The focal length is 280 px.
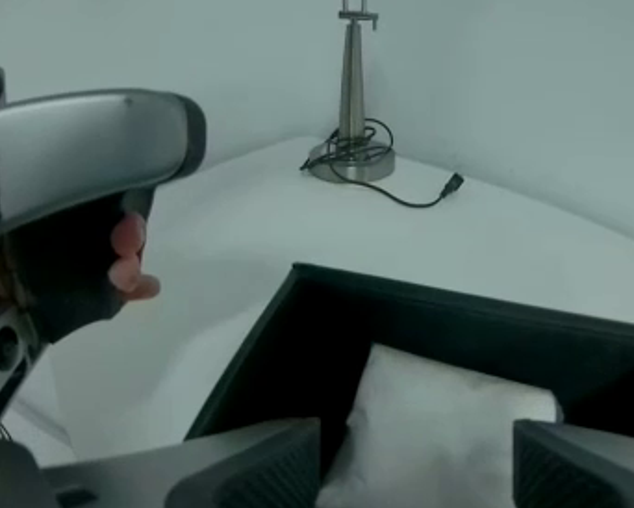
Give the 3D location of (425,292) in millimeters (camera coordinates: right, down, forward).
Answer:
(47, 17, 116)

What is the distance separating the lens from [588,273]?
0.716ft

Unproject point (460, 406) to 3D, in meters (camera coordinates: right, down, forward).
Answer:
(0.060, 0.068, 0.100)

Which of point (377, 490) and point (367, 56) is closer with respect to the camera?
point (377, 490)

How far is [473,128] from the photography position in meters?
0.415

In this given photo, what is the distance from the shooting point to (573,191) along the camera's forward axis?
12.47 inches

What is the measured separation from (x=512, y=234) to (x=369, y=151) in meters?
0.266

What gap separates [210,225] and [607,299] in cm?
49.0

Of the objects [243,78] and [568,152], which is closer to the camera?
[568,152]

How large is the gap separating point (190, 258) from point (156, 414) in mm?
183

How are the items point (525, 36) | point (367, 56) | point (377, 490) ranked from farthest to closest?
point (367, 56)
point (525, 36)
point (377, 490)

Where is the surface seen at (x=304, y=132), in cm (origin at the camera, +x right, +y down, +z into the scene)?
(-4.0, -30.6, 70.8)

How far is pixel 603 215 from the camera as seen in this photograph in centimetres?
28.8

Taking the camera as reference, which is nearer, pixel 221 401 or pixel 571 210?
pixel 221 401

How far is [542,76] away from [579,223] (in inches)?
9.02

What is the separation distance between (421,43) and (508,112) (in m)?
0.200

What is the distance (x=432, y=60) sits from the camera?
0.416 meters

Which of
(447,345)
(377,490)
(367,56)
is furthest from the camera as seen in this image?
(367,56)

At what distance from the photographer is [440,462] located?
0.084m

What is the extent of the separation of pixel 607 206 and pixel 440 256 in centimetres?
31.2

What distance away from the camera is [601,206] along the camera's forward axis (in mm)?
287

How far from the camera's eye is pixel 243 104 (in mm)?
592

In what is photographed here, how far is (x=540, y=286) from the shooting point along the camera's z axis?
220mm
